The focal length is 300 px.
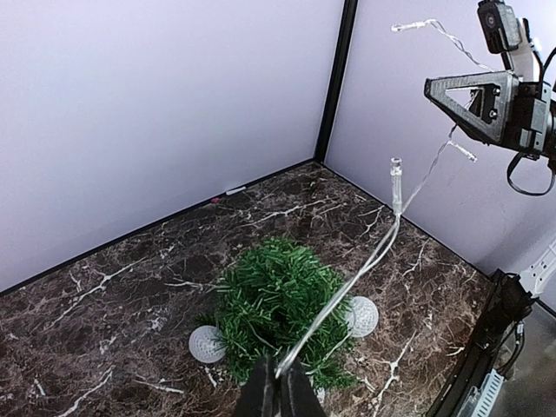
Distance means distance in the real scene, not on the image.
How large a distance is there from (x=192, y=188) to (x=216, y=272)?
0.258m

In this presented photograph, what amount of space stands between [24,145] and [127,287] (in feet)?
1.143

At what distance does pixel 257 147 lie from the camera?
0.852 metres

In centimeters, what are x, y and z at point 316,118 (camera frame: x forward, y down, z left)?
(96.5, -30.6, -15.5)

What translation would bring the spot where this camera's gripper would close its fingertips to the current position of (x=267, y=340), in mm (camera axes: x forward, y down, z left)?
(200, 82, 6)

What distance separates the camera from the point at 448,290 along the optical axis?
2.048 feet

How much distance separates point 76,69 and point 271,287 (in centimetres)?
49.2

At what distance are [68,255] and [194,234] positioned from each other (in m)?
0.319

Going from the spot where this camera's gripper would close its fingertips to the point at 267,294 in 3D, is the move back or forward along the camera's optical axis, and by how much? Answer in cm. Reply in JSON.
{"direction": "forward", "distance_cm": 19.9}

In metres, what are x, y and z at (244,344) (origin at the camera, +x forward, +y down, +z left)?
(0.297, 0.144, 0.028)

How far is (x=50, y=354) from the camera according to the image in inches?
15.73

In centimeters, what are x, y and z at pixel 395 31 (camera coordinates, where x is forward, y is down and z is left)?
(68.9, -50.3, -35.4)

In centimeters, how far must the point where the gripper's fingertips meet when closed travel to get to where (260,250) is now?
21.0

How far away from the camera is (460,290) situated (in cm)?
62.4

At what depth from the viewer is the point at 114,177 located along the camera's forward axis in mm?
588

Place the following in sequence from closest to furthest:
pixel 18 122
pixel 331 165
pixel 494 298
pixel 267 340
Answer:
pixel 267 340 → pixel 18 122 → pixel 494 298 → pixel 331 165

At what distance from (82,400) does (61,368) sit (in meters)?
0.075

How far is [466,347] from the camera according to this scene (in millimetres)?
500

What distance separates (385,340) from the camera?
1.699ft

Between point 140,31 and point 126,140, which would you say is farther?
point 126,140

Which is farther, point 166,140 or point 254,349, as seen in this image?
point 166,140

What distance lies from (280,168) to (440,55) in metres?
0.609

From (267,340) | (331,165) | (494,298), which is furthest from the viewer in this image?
(331,165)

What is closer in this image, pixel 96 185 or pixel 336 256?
pixel 96 185

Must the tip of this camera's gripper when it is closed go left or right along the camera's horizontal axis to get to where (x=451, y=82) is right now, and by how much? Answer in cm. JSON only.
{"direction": "right", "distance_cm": 15.0}

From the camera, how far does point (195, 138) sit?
0.688m

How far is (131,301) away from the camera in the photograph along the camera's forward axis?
52.5cm
